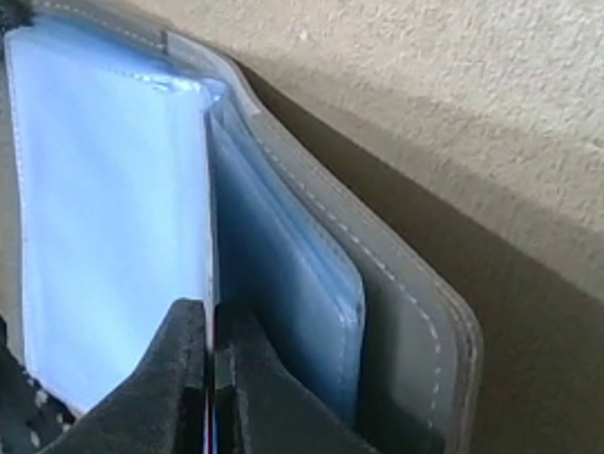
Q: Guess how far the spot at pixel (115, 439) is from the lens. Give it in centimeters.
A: approximately 8.5 centimeters
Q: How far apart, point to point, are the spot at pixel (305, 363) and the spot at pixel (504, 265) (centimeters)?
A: approximately 3.3 centimeters
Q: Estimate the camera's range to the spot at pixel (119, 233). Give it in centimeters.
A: approximately 18.3 centimeters
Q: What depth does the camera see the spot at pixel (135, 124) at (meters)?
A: approximately 0.172 meters
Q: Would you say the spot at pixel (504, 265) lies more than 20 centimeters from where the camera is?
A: no
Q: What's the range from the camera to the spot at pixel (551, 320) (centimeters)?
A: approximately 12.2 centimeters
